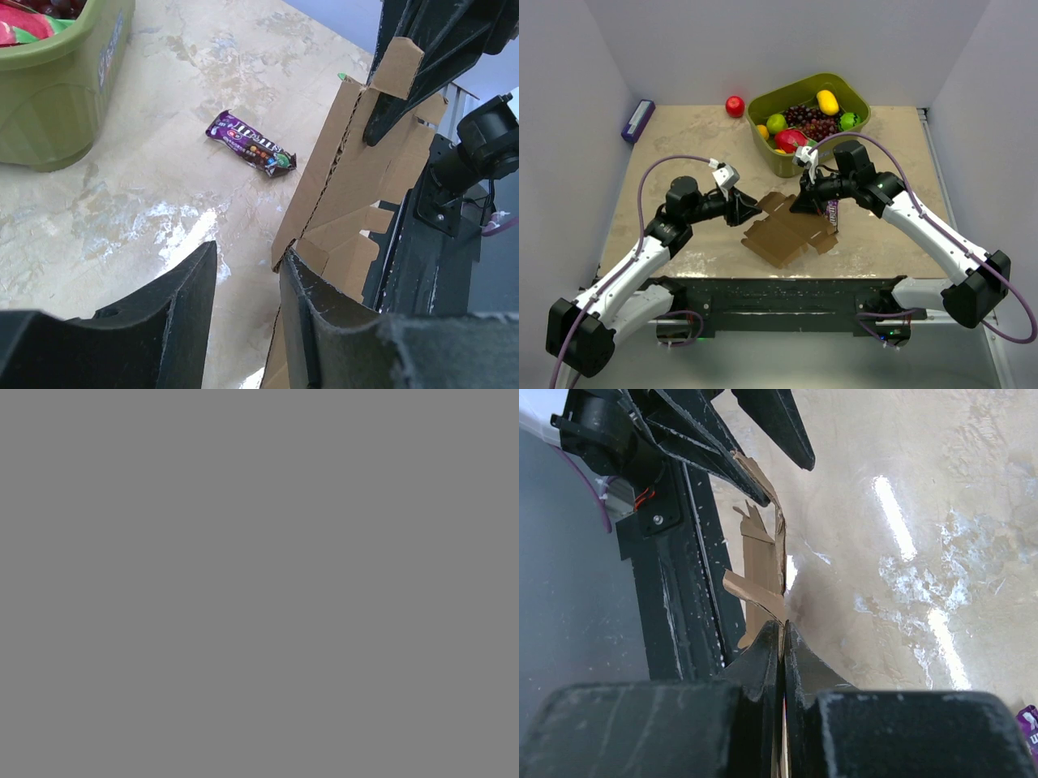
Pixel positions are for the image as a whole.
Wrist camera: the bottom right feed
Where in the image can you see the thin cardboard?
(763,563)

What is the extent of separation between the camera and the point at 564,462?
0.55 m

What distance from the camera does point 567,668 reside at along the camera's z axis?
1.558 feet

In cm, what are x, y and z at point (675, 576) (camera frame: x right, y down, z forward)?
(-15.1, -1.6, 44.1)

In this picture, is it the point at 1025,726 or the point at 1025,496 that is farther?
the point at 1025,496

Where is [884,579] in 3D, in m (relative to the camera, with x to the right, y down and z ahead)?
(0.111, -0.011, 0.356)

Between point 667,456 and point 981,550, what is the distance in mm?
434

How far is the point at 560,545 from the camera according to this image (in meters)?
0.52

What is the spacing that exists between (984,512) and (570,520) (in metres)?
0.60

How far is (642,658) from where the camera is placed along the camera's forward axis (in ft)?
1.42

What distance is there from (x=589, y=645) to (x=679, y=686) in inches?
20.50

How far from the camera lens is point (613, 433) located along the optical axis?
0.36 metres

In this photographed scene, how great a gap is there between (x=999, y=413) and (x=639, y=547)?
482 millimetres

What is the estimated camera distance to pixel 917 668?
330mm

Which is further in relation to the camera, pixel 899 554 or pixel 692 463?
pixel 899 554

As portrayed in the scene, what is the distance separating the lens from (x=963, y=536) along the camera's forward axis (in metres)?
0.34

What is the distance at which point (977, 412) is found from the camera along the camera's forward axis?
0.35m

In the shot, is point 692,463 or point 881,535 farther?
point 881,535
